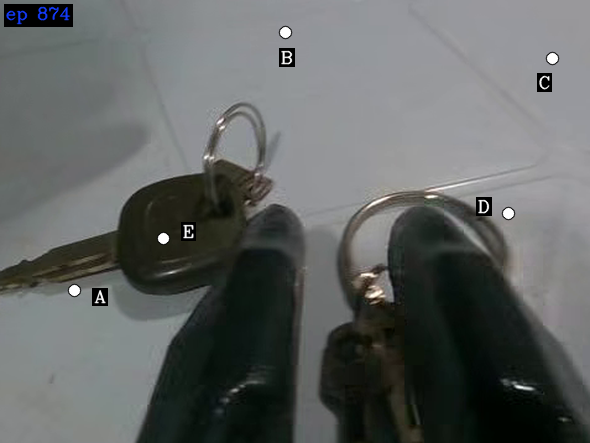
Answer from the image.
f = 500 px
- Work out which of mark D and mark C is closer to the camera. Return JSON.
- {"result": "mark D"}
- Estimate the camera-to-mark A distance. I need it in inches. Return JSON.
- {"result_in": 4.7}
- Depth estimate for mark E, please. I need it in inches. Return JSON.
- {"result_in": 4.5}
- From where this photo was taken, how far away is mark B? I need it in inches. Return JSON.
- {"result_in": 7.5}
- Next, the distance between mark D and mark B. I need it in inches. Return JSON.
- {"result_in": 4.3}
